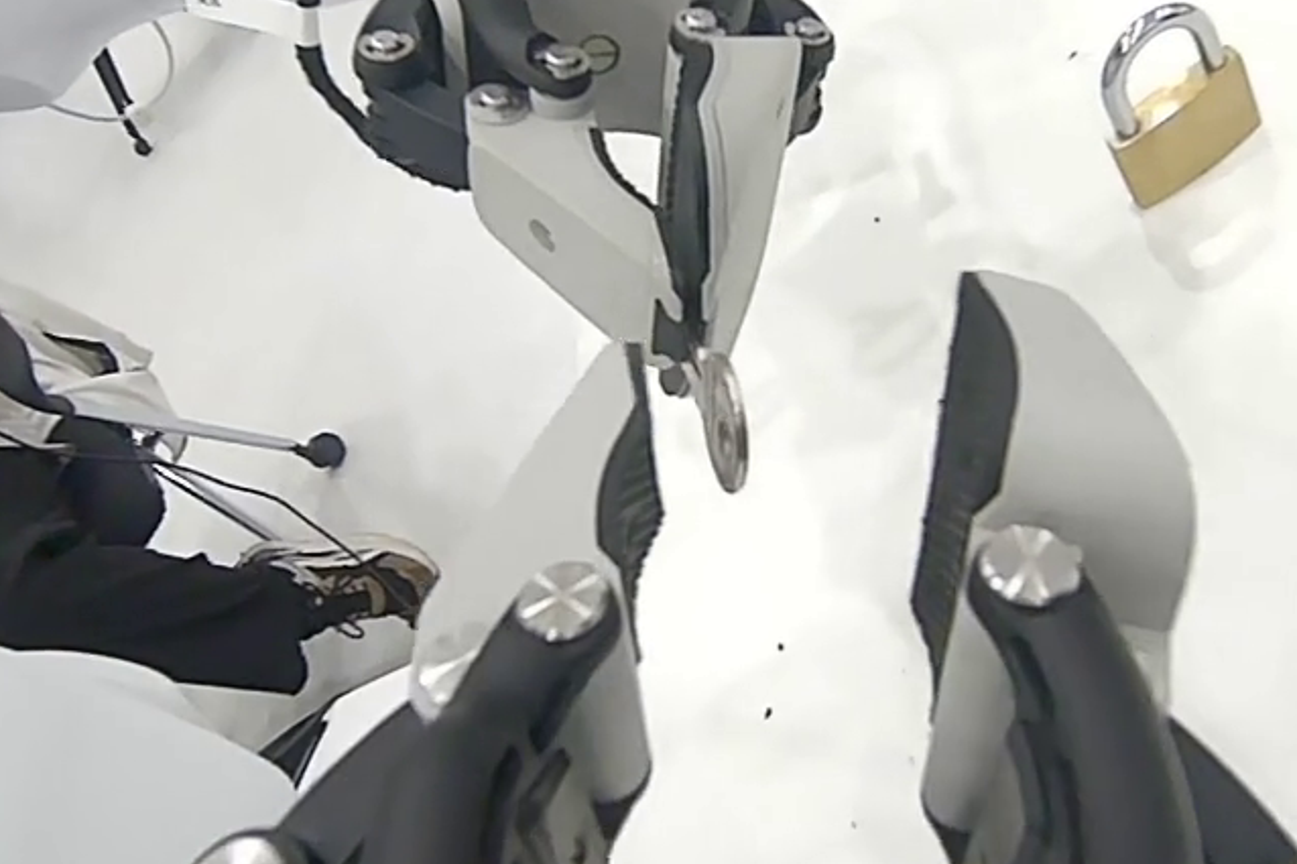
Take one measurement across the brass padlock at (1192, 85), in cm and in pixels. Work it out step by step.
Real size ≈ 4.1 cm
Endpoints: (1112, 130), (1240, 59)
Size in the image = √((1240 - 1112)² + (130 - 59)²) = 146 px
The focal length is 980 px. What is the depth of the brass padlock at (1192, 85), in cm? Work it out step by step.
Depth = focal length · real size / size in the image = 980 · 4.1 / 146 = 27.5 cm
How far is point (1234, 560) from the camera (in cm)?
24.5
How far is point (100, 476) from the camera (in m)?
1.22
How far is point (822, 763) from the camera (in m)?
0.28
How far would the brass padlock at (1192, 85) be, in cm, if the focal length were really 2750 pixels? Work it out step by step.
Depth = focal length · real size / size in the image = 2750 · 4.1 / 146 = 77.2 cm
